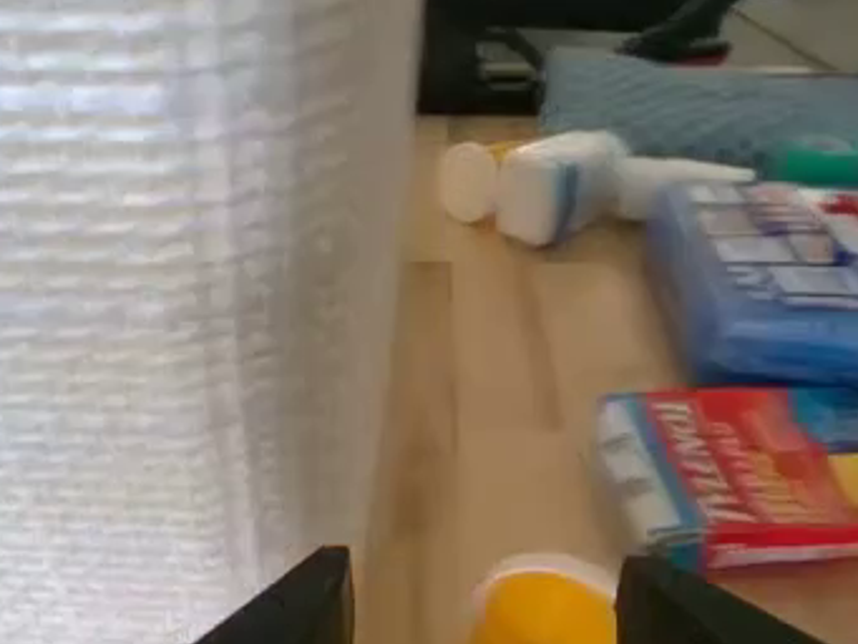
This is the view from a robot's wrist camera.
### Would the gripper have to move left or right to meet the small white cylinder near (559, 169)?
Right

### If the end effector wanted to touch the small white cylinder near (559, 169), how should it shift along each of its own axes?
3.1 in right, then 1.6 in up, then 17.0 in forward

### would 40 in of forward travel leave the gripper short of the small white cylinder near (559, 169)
No

